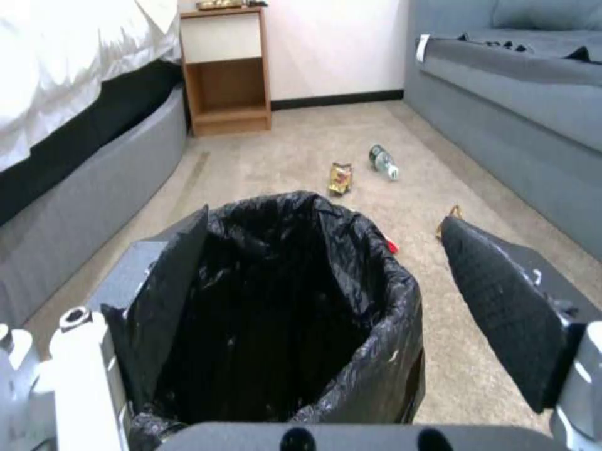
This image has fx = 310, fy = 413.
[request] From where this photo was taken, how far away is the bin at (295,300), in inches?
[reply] 16
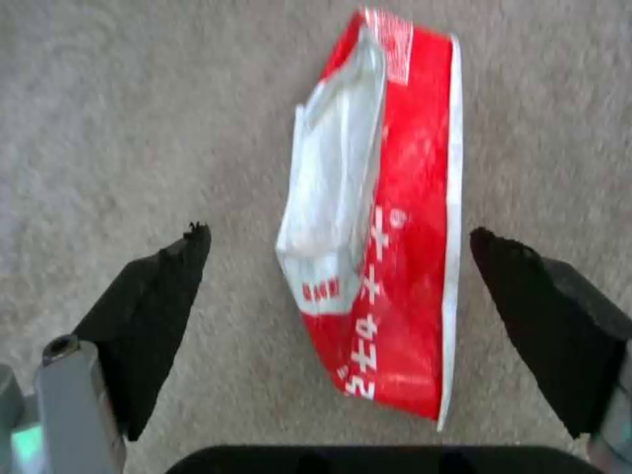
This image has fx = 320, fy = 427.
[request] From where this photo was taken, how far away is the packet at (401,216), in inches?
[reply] 6
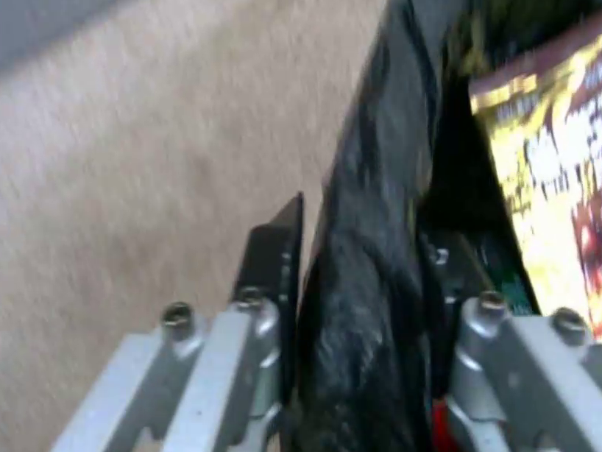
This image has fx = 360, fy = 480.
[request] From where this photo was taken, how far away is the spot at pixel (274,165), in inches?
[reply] 16
